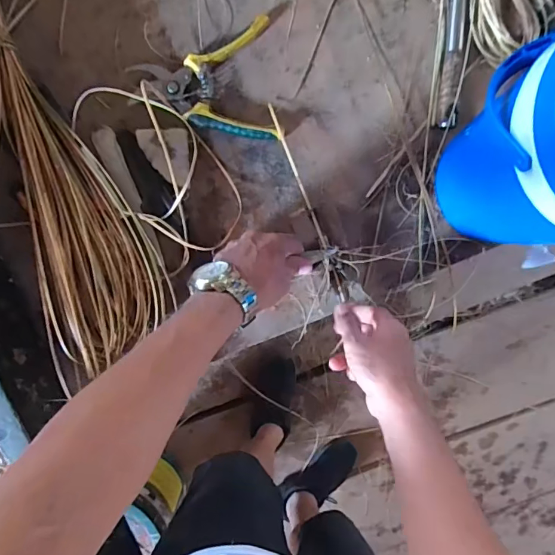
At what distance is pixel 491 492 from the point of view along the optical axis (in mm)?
1219

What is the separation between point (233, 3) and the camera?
0.548m

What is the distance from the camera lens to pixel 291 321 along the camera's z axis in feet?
1.844

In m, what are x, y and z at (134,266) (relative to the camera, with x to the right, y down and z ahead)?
(-0.163, -0.011, 0.503)

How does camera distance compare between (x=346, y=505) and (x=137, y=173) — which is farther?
(x=346, y=505)

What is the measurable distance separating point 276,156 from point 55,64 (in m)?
0.287

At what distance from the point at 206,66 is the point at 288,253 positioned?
241 mm

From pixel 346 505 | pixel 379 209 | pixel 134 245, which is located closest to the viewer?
pixel 134 245

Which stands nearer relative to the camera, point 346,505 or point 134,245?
point 134,245

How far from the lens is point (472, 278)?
48.30 inches

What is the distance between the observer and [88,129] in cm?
54.9

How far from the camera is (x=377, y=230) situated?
0.551m

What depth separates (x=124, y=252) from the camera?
504 millimetres

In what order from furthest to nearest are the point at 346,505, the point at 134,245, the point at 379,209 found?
the point at 346,505 > the point at 379,209 > the point at 134,245

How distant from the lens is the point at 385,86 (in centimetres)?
54.9

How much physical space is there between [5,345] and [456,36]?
0.622m

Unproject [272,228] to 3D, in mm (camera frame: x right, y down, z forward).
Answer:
(-7, -60, 555)

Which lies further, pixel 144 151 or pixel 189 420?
pixel 189 420

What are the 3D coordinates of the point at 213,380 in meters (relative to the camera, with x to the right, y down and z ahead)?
(-0.180, 0.292, 1.229)

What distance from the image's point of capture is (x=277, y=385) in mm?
1223

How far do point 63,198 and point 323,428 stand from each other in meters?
0.992

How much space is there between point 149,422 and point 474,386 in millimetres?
1143

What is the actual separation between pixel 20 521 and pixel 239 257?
0.293 m
